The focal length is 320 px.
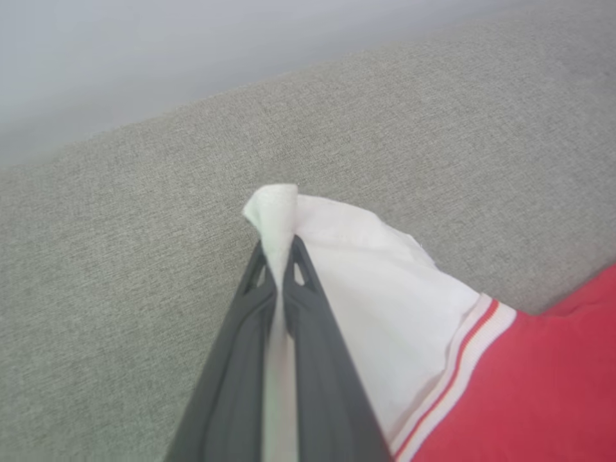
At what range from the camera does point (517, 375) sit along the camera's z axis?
17.1 centimetres

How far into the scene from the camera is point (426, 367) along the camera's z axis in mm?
163

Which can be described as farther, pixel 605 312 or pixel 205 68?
pixel 205 68

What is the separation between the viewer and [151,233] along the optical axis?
0.180m

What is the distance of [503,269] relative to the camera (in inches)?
7.29

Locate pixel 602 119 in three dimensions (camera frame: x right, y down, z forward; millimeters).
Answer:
(231, -87, 240)

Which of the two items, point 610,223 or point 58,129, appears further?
point 58,129

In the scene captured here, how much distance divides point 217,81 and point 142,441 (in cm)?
37.1

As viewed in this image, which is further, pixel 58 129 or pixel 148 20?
pixel 58 129

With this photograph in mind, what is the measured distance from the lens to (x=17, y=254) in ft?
0.561

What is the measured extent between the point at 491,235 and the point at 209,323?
0.171 meters

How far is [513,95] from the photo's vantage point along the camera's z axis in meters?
0.244

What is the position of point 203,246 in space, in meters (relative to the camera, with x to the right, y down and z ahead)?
(-0.060, 0.008, 0.178)

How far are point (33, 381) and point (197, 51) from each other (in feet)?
1.086

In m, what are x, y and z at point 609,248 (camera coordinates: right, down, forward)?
(0.189, 0.011, 0.197)

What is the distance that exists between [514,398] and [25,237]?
0.946ft

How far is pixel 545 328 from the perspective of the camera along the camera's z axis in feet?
0.589

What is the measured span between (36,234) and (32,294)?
0.037m

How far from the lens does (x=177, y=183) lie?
7.65 inches

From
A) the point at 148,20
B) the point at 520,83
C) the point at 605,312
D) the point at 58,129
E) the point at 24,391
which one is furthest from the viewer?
the point at 58,129

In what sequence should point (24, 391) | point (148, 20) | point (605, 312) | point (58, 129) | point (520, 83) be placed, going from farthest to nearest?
point (58, 129) → point (148, 20) → point (520, 83) → point (605, 312) → point (24, 391)

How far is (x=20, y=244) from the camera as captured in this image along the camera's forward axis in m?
0.173

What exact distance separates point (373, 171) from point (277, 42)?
254mm
